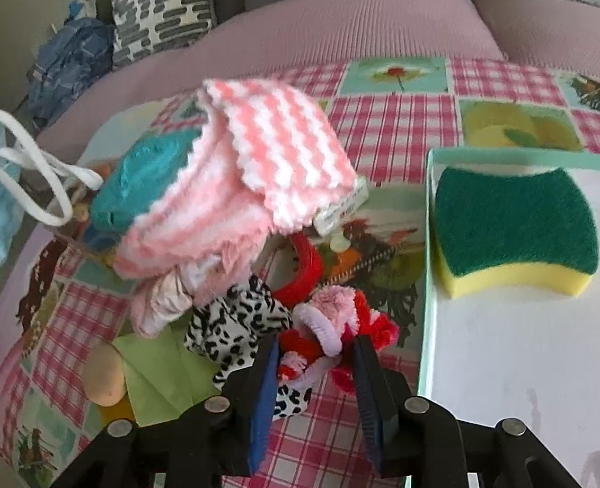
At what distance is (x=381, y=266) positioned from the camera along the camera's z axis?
0.643 ft

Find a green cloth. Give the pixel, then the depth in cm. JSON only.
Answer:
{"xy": [158, 377], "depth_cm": 18.5}

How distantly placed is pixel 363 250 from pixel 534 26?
538 mm

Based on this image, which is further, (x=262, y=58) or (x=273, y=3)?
(x=273, y=3)

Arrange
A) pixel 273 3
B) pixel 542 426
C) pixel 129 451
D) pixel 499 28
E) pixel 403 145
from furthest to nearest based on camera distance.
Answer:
1. pixel 273 3
2. pixel 499 28
3. pixel 403 145
4. pixel 542 426
5. pixel 129 451

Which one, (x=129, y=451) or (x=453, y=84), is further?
(x=453, y=84)

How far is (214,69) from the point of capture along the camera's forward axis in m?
0.525

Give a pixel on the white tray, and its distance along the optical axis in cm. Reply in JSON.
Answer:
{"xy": [492, 388], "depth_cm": 13.1}

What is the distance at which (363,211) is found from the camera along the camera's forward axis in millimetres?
224

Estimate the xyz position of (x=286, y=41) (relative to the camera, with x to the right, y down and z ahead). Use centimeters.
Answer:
(-2.7, -35.4, 49.2)

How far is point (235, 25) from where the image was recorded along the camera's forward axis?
683 millimetres

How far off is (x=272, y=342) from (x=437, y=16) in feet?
1.924

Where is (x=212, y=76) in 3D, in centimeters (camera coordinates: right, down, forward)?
(-15.7, -29.9, 51.1)

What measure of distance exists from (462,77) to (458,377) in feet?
0.974

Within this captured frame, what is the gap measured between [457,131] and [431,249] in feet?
0.456

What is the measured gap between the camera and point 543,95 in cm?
23.6

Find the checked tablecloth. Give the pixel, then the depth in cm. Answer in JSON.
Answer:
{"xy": [323, 467], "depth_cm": 13.9}

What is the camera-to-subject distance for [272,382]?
101mm

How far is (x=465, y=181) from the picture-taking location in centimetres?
17.2

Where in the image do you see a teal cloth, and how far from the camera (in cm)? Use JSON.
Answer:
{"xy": [148, 175], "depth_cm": 17.8}

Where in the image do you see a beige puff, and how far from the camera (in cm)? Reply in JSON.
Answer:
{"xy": [105, 372], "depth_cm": 19.3}

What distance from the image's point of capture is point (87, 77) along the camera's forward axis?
0.930 metres
